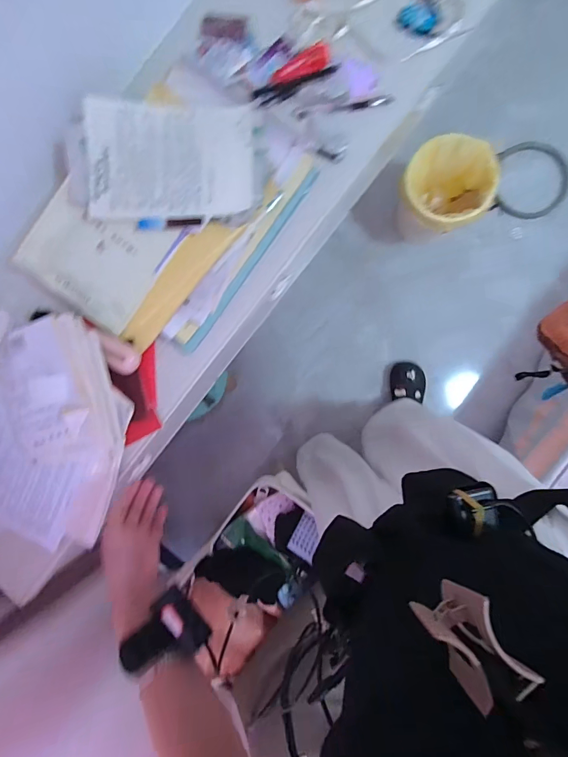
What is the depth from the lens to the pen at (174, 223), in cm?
58.8
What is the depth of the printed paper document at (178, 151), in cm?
58.8
